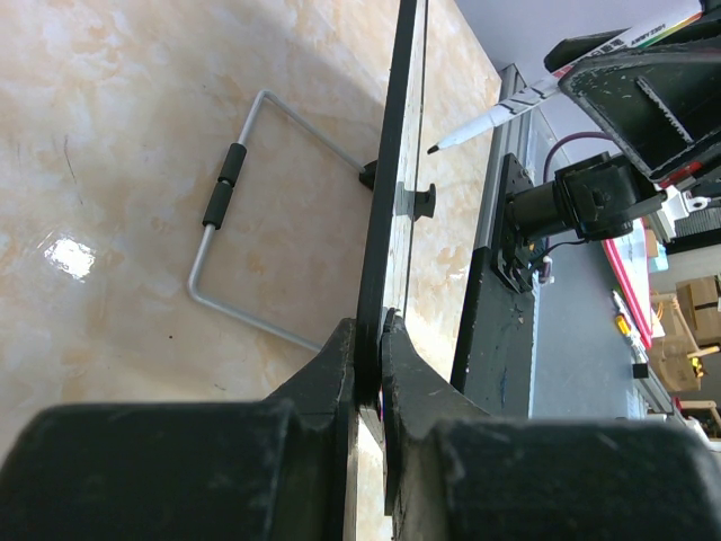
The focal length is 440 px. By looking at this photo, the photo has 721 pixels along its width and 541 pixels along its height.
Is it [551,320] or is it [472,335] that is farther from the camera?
[551,320]

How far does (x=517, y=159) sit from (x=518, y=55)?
8.69 inches

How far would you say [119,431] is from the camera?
33mm

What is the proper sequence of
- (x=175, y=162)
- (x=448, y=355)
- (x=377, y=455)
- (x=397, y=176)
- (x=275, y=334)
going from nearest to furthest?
1. (x=397, y=176)
2. (x=175, y=162)
3. (x=275, y=334)
4. (x=377, y=455)
5. (x=448, y=355)

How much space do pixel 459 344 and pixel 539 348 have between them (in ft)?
0.52

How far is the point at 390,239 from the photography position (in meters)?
0.11

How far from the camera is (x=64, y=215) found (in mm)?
190

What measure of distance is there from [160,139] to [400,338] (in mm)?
183

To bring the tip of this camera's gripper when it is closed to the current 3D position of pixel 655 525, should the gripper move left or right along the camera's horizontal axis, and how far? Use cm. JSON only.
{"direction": "right", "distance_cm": 1.8}

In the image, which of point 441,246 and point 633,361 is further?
point 633,361

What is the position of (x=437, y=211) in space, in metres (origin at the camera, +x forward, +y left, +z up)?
(0.429, -0.069, 0.058)

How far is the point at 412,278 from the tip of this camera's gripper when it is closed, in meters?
0.23

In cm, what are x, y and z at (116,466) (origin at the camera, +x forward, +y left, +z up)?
(3.2, 1.8, -1.4)

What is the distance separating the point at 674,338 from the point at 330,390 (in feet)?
9.81

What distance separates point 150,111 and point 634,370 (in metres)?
0.88

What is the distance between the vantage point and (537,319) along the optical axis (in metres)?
0.54

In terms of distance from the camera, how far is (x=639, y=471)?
31 mm

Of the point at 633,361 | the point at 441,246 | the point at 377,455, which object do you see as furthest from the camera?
the point at 633,361

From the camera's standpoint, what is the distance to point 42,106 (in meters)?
0.19

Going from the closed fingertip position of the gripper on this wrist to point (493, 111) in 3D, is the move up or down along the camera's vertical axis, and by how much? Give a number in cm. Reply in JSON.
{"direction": "up", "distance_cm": 9.8}

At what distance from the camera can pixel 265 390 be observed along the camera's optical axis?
0.802 feet

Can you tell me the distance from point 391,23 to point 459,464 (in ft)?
1.61

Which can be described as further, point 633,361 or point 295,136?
point 633,361

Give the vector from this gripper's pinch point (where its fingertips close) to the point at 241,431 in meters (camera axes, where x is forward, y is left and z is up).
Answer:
(-0.115, 0.011, 0.007)

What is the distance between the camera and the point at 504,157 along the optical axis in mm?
576

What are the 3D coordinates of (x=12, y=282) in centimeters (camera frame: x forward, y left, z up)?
(17.1, 13.9, -0.4)

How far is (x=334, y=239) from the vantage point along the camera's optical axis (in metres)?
0.31
